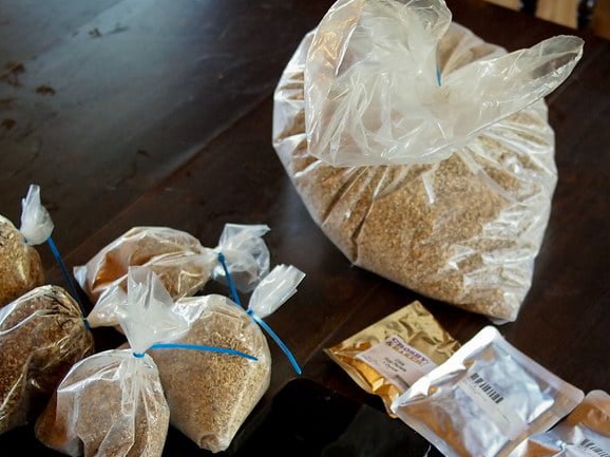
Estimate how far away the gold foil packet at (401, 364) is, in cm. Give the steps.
Endpoints: (356, 384), (429, 312)
Actual span: about 10.0 cm
Apparent span = sqrt((429 - 356)^2 + (384 - 312)^2) = 103 px
Focal length: about 900 px
Depth = focal length * actual span / apparent span = 900 * 10.0 / 103 = 87.4 cm
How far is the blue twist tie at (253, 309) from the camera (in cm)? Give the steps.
Endpoints: (219, 272), (302, 368)
Actual span: about 12.7 cm
Apparent span = sqrt((302 - 219)^2 + (368 - 272)^2) = 127 px
Depth = focal length * actual span / apparent span = 900 * 12.7 / 127 = 90.0 cm
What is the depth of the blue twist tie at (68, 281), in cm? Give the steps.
Endpoints: (45, 241), (90, 326)
Actual span: about 10.1 cm
Apparent span = sqrt((90 - 45)^2 + (326 - 241)^2) = 96 px
Depth = focal length * actual span / apparent span = 900 * 10.1 / 96 = 94.7 cm
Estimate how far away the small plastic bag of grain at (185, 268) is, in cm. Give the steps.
Endpoints: (75, 269), (269, 260)
Actual span: about 19.8 cm
Apparent span = sqrt((269 - 75)^2 + (269 - 260)^2) = 194 px
Depth = focal length * actual span / apparent span = 900 * 19.8 / 194 = 91.9 cm
